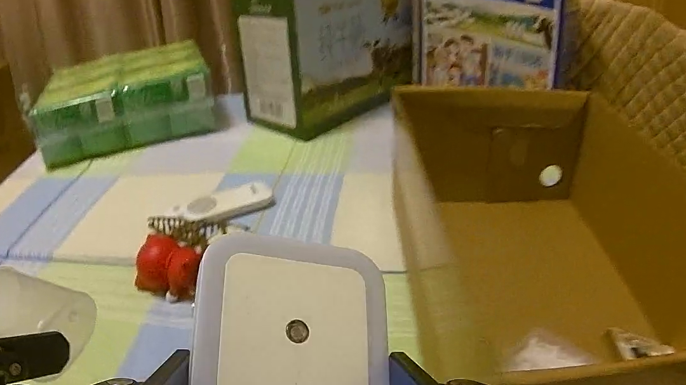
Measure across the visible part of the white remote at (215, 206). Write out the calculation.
True span ≈ 10.3 cm
Edge pixels: (178, 216), (272, 192)
Span in the image = √((272 − 178)² + (216 − 192)²) = 97 px
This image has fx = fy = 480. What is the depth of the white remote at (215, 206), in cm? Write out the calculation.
Depth = focal length × true span / span in the image = 480 × 10.3 / 97 = 51.0 cm
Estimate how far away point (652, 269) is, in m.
0.313
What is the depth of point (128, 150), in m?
0.655
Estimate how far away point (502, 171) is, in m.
0.451
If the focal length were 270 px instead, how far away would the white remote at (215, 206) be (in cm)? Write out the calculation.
Depth = focal length × true span / span in the image = 270 × 10.3 / 97 = 28.7 cm
